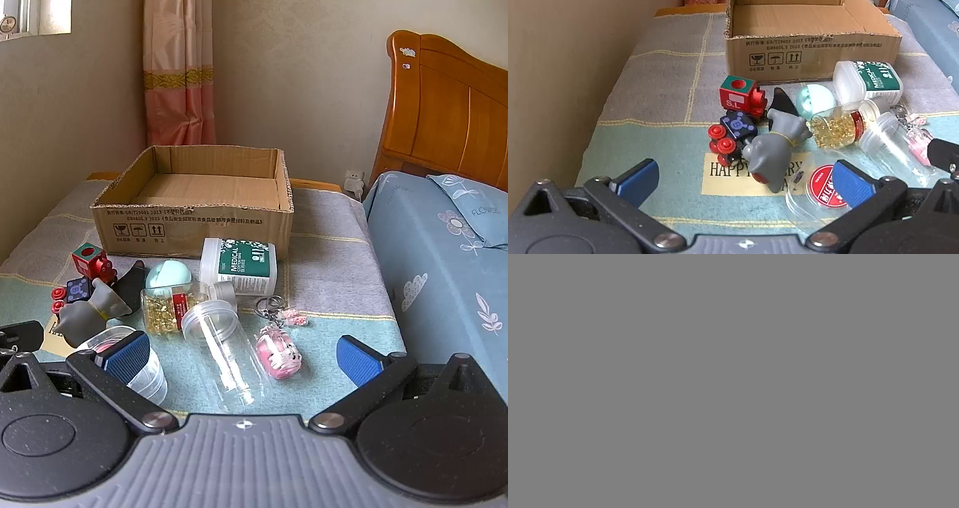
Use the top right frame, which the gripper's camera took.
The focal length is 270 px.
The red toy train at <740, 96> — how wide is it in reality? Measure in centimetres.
3.9 centimetres
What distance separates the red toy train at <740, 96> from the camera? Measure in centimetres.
29.5 centimetres
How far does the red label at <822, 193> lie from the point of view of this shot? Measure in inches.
8.3 inches
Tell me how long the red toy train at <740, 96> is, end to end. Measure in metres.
0.057 metres
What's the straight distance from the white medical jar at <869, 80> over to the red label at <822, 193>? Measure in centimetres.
17.2 centimetres
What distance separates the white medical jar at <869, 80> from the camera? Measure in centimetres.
31.3 centimetres
